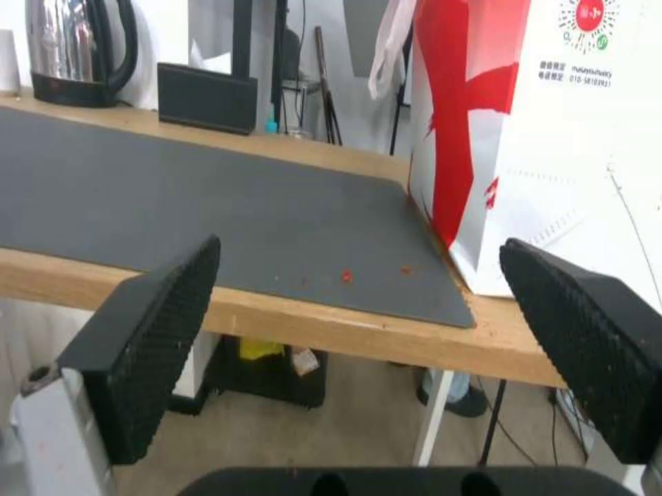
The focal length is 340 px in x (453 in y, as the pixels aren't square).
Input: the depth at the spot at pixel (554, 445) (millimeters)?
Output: ~1418 mm
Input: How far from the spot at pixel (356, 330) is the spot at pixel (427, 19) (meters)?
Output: ~0.265 m
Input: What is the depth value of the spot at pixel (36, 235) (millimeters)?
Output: ~280 mm
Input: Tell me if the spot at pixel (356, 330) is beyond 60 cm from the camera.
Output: No
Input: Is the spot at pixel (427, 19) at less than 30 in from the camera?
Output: Yes
